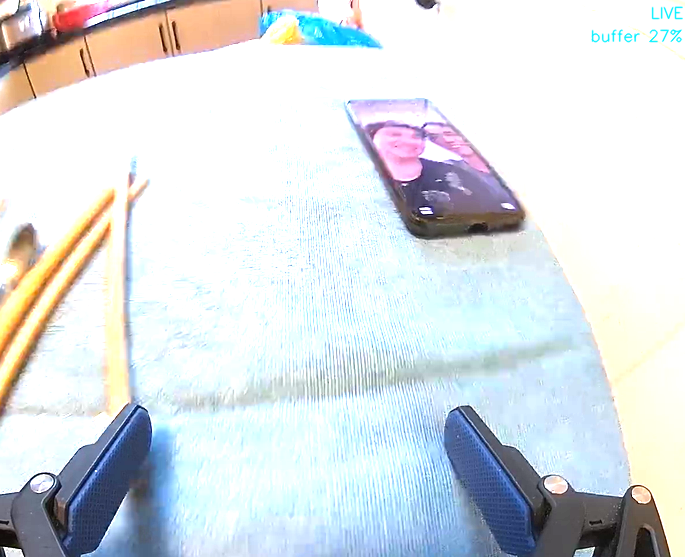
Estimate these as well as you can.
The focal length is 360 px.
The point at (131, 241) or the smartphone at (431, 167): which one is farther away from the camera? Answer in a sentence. The smartphone at (431, 167) sits farther back.
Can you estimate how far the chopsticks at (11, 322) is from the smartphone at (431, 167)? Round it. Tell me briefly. Roughly 26cm in a straight line.
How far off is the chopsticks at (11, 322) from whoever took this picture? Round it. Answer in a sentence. It's 12cm away.
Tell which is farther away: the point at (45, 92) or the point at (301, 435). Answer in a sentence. It would be the point at (45, 92).
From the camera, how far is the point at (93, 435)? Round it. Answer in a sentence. It's 10cm away.
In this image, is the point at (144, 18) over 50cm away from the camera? Yes.
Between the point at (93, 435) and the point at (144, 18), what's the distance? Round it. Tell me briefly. About 152cm, straight-line.
